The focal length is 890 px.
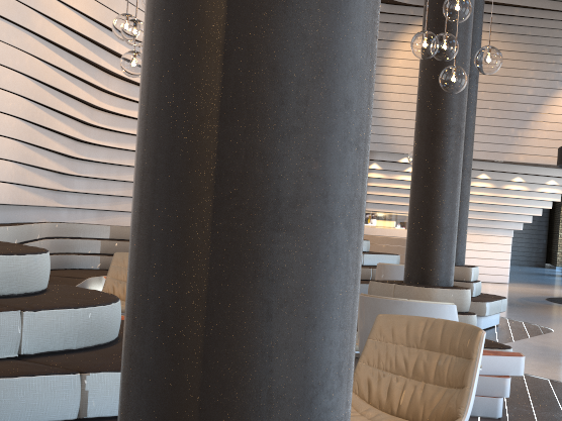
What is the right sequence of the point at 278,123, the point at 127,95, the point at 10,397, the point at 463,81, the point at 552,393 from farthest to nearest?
the point at 127,95 > the point at 552,393 > the point at 463,81 > the point at 10,397 > the point at 278,123

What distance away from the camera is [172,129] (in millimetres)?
1316

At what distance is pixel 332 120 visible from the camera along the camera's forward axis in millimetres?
1316

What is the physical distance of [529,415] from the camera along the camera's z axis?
5500 mm

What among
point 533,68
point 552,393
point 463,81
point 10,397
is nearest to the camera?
point 10,397

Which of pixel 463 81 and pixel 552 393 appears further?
pixel 552 393

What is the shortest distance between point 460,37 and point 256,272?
5.59m

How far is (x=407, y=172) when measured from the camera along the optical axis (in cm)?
1950

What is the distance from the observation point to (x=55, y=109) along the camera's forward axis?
8462 millimetres

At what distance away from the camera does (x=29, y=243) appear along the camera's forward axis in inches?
342

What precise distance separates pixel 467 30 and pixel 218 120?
5606mm

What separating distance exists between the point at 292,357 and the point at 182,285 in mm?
191

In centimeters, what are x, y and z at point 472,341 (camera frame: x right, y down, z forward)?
(72, 49, 330)

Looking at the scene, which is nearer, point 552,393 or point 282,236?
point 282,236

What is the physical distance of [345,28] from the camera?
4.35ft

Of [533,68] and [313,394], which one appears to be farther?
[533,68]

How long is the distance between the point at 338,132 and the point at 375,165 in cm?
1794

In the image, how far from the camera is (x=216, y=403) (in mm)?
1274

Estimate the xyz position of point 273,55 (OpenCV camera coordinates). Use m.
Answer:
(-0.01, -0.22, 1.28)

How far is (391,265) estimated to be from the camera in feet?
28.7

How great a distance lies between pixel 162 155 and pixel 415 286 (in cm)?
518

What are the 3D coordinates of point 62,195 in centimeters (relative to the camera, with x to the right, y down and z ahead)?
(-241, -16, 1000)

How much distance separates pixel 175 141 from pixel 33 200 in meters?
7.57
